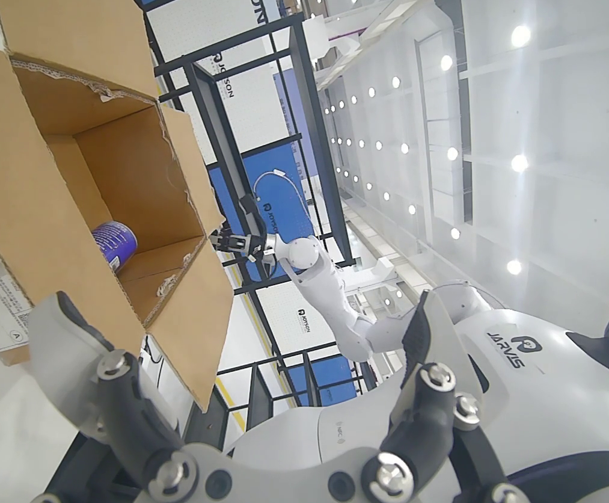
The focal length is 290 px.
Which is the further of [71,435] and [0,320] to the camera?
[71,435]

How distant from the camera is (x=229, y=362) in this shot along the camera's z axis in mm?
2400

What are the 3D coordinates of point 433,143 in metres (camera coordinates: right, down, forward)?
(2.395, -2.004, 5.705)

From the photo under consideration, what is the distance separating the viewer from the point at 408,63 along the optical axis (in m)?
5.57

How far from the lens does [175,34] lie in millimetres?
2595

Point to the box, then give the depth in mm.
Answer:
(112, 157), 467 mm

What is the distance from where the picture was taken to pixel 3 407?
228mm

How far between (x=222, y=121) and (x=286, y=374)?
288.0cm

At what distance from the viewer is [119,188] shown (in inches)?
18.99

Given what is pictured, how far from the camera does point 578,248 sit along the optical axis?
425.1cm

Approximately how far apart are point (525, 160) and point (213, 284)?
217.43 inches

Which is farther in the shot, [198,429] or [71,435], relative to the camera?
[198,429]

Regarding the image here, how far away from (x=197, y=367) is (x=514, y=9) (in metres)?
5.93

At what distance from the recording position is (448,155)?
551.5 centimetres

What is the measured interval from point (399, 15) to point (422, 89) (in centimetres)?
123.2

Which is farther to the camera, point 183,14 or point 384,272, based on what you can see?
point 384,272

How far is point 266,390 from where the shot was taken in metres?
1.75

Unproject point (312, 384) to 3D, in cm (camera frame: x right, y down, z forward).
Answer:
(4.9, 78.2, 164.0)
